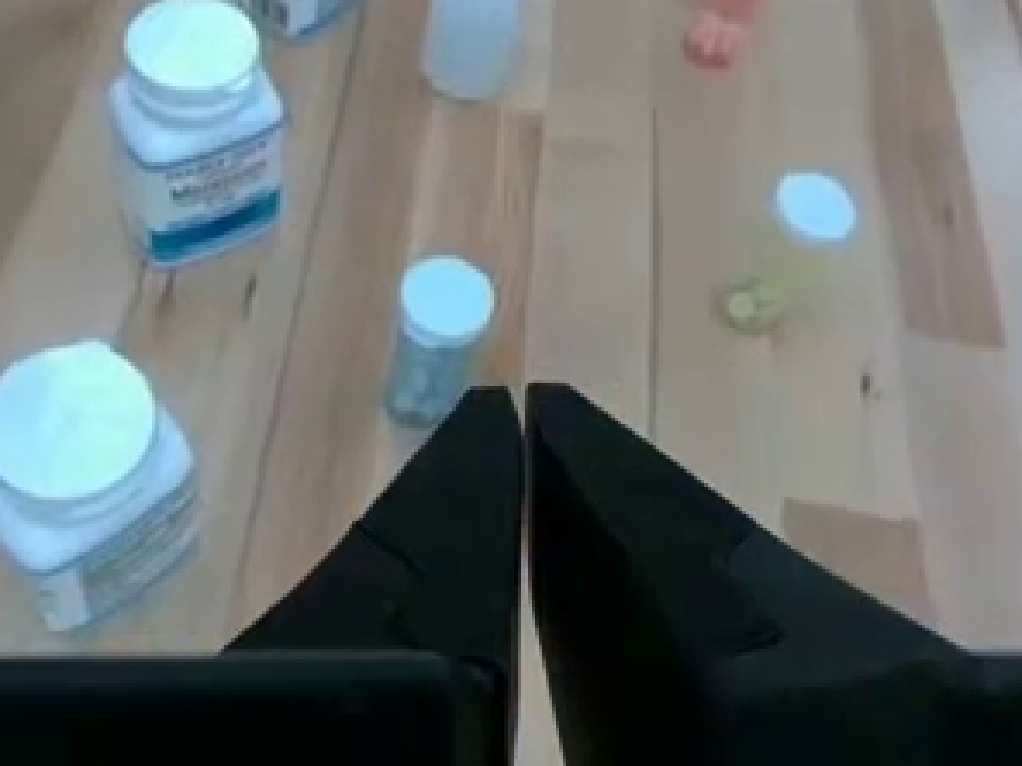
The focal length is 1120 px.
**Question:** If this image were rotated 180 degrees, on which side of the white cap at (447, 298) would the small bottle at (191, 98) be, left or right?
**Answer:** Right

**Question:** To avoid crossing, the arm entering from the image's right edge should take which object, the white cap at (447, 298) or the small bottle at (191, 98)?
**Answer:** The white cap

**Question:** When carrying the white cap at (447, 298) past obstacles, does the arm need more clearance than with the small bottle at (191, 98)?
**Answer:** No

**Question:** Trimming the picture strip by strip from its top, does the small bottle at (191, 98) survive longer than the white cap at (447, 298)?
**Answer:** No

